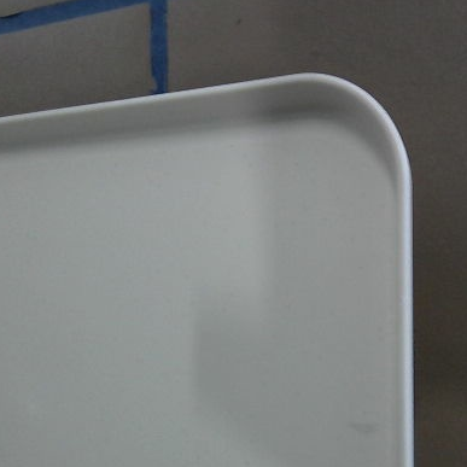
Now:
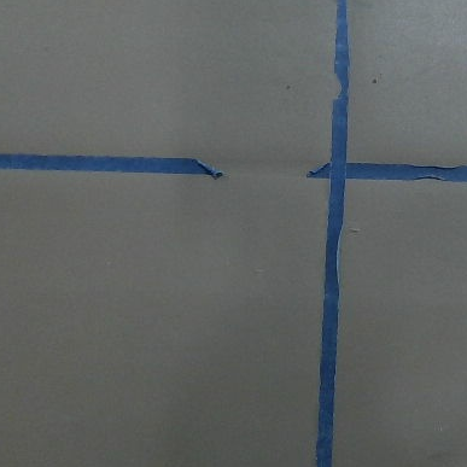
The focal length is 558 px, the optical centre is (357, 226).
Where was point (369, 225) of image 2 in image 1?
out of view
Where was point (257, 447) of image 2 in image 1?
out of view
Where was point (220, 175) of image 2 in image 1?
out of view
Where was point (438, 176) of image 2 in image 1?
out of view
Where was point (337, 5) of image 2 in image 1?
out of view
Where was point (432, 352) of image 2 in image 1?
out of view
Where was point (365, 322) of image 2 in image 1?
out of view
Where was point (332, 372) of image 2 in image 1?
out of view
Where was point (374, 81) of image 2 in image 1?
out of view
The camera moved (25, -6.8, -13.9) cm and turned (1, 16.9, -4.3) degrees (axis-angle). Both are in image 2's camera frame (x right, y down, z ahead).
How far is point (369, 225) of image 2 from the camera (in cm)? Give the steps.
In image 1: out of view, so can't triangulate
Depth by eye ~ 34.5 cm
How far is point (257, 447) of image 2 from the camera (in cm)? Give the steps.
In image 1: out of view, so can't triangulate
Depth by eye ~ 33.9 cm
